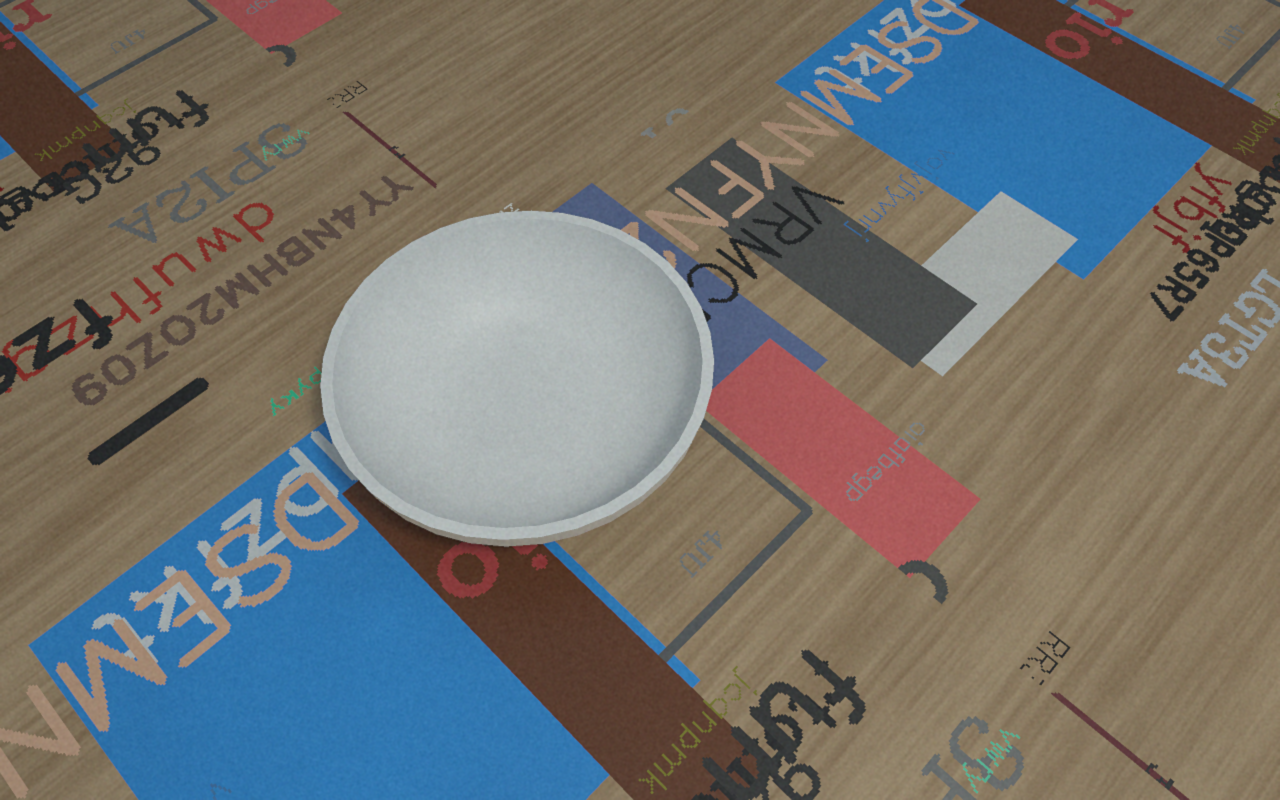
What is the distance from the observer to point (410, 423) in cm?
28.3

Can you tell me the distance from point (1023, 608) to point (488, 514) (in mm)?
141

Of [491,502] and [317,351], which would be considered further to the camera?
[317,351]

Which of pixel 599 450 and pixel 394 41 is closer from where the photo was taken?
pixel 599 450

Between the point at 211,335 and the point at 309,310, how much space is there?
0.030 metres

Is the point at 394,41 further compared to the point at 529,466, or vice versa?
the point at 394,41

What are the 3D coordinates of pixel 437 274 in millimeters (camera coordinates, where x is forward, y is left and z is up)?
(294, 59, 36)

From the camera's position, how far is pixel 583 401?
29.0cm

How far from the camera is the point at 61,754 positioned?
0.243m

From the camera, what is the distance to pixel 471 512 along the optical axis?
26.6 centimetres

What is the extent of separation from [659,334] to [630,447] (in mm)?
34

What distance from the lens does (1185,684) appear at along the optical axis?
0.827 feet

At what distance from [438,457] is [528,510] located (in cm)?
3.1

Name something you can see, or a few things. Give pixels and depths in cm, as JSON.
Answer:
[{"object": "bowl", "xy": [517, 377], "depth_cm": 29.4}]

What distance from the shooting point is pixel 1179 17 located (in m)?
0.383

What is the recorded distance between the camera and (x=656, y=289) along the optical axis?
0.287m

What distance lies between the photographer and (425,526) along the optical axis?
24.3cm

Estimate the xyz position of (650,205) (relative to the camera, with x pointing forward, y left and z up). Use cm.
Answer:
(33.4, -0.3, 6.4)
